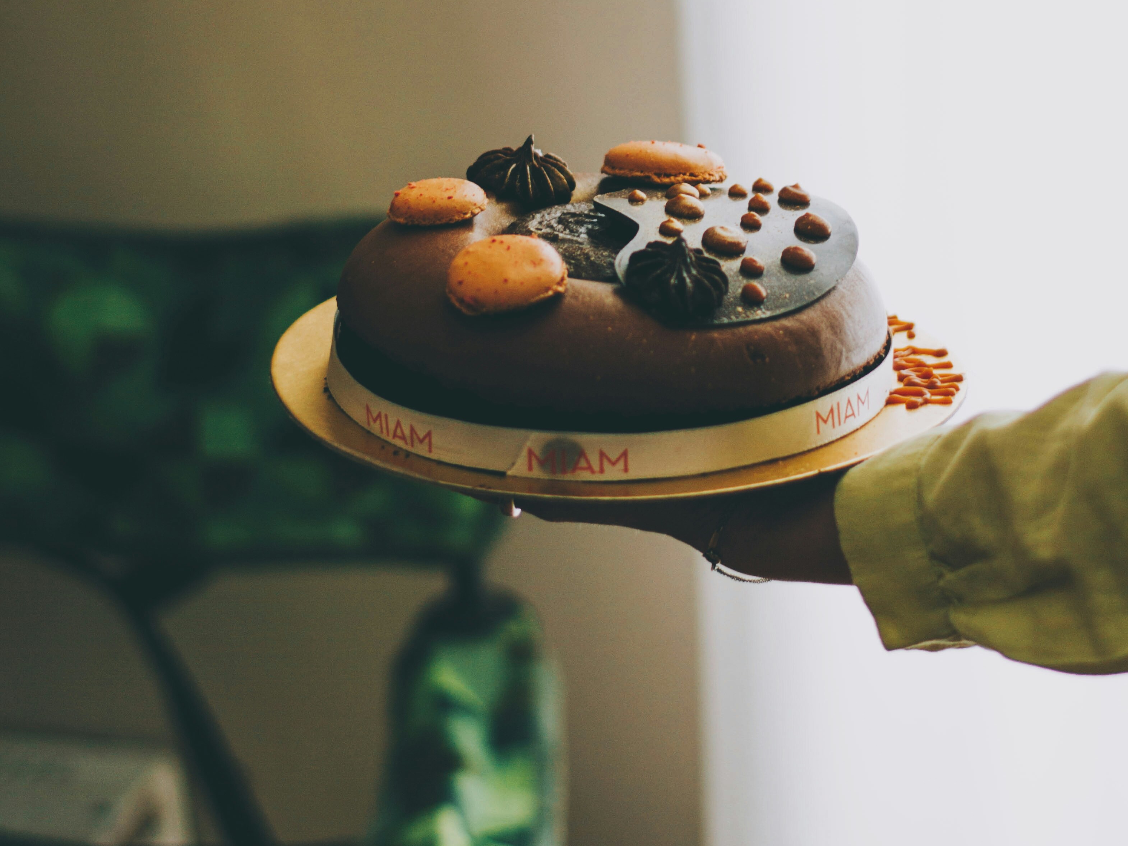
What depth would a depth sensor at the camera report for the shirt cuff? [metres] Use a full sentence.
The shirt cuff is at a depth of 0.495 metres.
Need depth of the chocolate cake at (608, 304) from the camera. [metres] Use a full sentence.
The z-distance from the camera to the chocolate cake at (608, 304) is 0.453 metres.
Could you estimate how far the spot at pixel (600, 329) is from the camera? [metres] Use a full sentence.
The spot at pixel (600, 329) lies at roughly 0.446 metres from the camera.
Estimate the distance between the camera and the spot at pixel (666, 394). [metres] Use a full sentence.
The spot at pixel (666, 394) sits 0.439 metres from the camera.
Estimate depth: the spot at pixel (500, 452). [metres] Use a full sentence.
In this image, the depth of the spot at pixel (500, 452) is roughly 0.441 metres.
I want to know how far the spot at pixel (477, 440) is from the camera. [metres] Use a full sentence.
The spot at pixel (477, 440) is at a depth of 0.443 metres.
